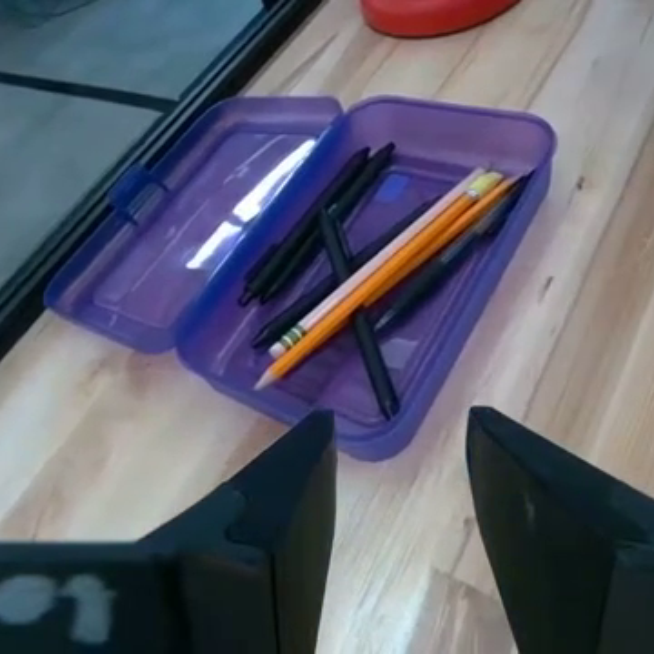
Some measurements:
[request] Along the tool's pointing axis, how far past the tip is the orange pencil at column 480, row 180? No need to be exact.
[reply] 27 cm
